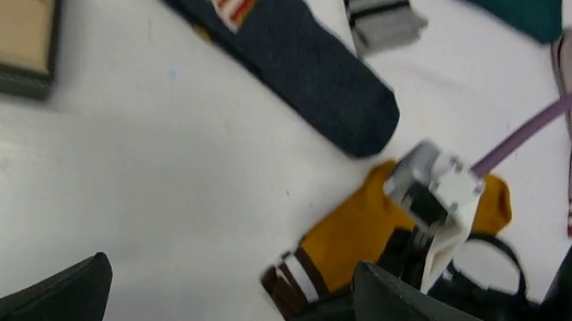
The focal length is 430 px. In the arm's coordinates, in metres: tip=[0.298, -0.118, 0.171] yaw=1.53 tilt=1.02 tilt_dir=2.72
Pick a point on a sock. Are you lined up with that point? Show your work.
Sock: pixel (357, 231)
Spot straight below the gripper: (116, 248)
Error right in the image ≈ 0.211 m
Error up in the image ≈ 0.014 m
Image right, in the arm's axes = (cos(yaw), sin(yaw)) = (cos(1.53), sin(1.53)) = (0.041, 0.999)
Image up, in the arm's axes = (-sin(yaw), cos(yaw)) = (-0.999, 0.041)
Move = error right × image right + error up × image up = 0.211 × (0.041, 0.999) + 0.014 × (-0.999, 0.041) = (-0.005, 0.211) m
New position = tip + move = (0.298, -0.118) + (-0.005, 0.211) = (0.293, 0.093) m
Length of the move = √((-0.005)² + 0.211²) = 0.211 m
Lined up (within 0.02 m)? 0.211 ≥ 0.02, so no
